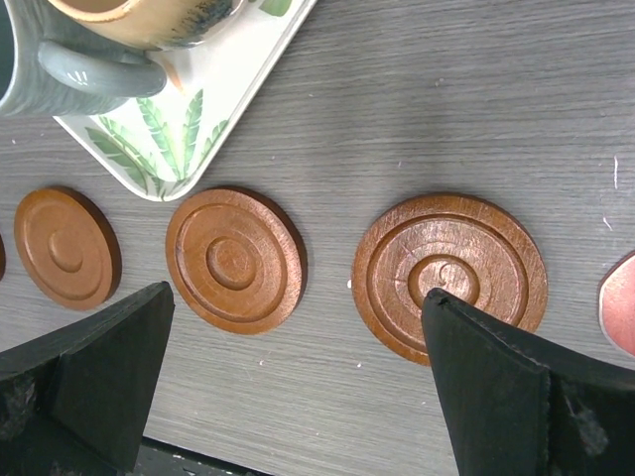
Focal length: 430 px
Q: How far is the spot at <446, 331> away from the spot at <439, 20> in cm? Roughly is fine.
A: Approx. 17 cm
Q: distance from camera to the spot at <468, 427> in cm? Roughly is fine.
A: Approx. 11 cm
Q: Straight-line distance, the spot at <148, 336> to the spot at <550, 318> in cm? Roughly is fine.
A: Approx. 22 cm
